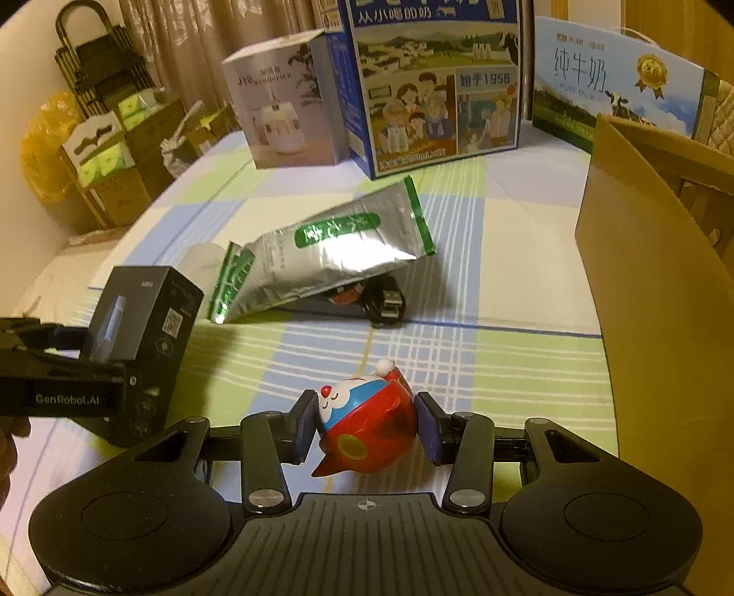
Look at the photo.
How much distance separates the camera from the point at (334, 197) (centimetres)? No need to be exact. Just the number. 38
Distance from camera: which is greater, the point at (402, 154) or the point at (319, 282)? point at (402, 154)
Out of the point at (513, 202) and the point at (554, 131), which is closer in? point at (513, 202)
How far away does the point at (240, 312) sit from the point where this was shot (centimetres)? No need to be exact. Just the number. 27
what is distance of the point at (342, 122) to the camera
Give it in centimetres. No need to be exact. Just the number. 40
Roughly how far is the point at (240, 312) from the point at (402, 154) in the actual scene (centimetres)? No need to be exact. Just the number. 26
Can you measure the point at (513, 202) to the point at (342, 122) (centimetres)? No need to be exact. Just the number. 24
